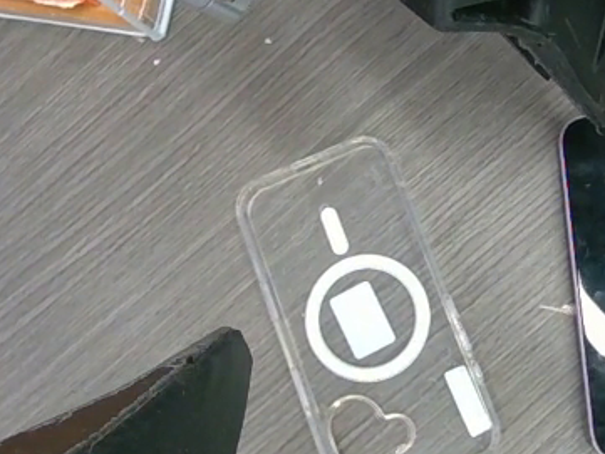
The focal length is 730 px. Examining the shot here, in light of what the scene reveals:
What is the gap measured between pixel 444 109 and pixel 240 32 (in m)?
0.106

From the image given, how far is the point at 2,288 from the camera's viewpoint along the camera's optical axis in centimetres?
38.2

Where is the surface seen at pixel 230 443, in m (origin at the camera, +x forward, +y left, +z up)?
(0.141, 0.013, -0.041)

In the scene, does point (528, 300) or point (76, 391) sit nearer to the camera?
point (528, 300)

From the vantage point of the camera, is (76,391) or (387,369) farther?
(76,391)

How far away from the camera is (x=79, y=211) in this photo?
37.4 cm

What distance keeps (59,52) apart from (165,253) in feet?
0.381

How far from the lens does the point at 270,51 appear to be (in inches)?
13.97

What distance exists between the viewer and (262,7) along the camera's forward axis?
14.14 inches

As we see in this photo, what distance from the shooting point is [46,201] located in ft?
1.249

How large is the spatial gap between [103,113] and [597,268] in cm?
24.5

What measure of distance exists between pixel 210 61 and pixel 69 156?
0.082 m

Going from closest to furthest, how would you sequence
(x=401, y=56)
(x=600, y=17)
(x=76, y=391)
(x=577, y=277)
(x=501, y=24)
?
(x=501, y=24) → (x=600, y=17) → (x=577, y=277) → (x=401, y=56) → (x=76, y=391)

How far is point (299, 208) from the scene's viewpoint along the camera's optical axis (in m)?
0.339

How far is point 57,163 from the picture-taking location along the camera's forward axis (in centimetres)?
38.2

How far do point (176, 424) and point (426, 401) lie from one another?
21.3 cm

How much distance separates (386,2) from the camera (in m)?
0.340

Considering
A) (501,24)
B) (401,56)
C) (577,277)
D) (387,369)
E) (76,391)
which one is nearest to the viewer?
(501,24)

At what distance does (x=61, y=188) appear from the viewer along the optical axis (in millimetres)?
379

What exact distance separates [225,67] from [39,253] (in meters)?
0.125

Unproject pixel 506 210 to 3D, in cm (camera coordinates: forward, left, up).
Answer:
(30.8, -9.0, 0.8)

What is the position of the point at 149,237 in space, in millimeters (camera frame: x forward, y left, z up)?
(361, 68, -5)

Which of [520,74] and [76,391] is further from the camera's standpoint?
[76,391]
